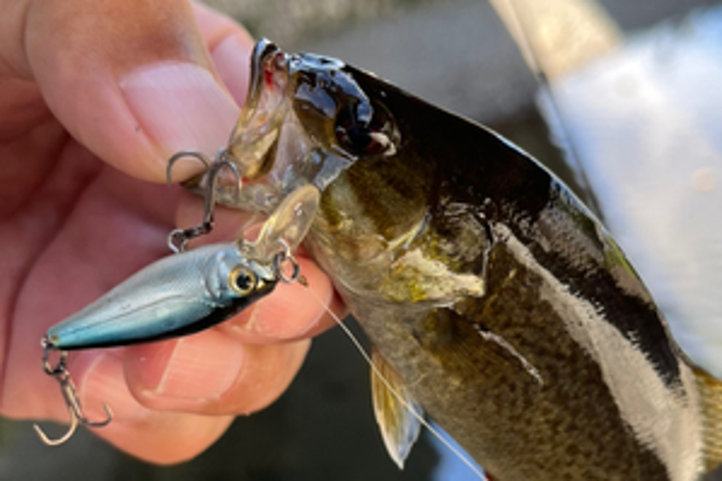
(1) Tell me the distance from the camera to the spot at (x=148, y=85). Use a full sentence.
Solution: Looking through the camera, the spot at (x=148, y=85) is about 18.8 centimeters away.
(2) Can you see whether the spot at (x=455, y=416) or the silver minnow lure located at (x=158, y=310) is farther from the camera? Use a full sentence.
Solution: Depth comparison of the spot at (x=455, y=416) and the silver minnow lure located at (x=158, y=310): the farther is the spot at (x=455, y=416).
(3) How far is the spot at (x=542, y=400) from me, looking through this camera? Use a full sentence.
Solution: The camera sees the spot at (x=542, y=400) at a depth of 18.6 centimeters.
